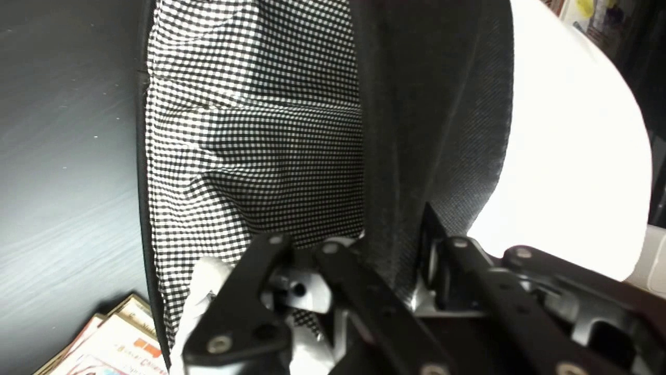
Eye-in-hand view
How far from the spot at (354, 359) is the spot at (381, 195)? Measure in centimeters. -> 5.7 cm
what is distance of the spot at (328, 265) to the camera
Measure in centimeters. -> 11.4 cm
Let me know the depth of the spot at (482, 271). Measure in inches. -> 4.1 in
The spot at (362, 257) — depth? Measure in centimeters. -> 12.6 cm
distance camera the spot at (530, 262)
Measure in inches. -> 4.5 in
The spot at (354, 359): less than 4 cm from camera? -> No
